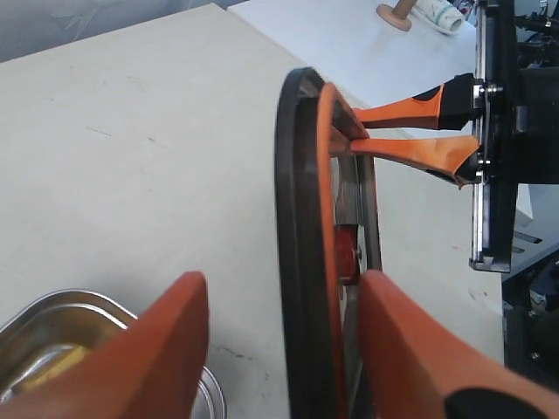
the spot at (399, 88) vs the spot at (240, 194), which is further away
A) the spot at (240, 194)
B) the spot at (399, 88)
B
I'd like the distance from the camera to the spot at (491, 379).
A) 0.04 metres
B) 0.02 metres
C) 0.07 metres
C
depth of the spot at (390, 216)
A) 0.66 metres
B) 1.18 metres
A
What distance is the spot at (255, 271) from the camera at?
A) 0.23 metres
B) 0.47 metres
B
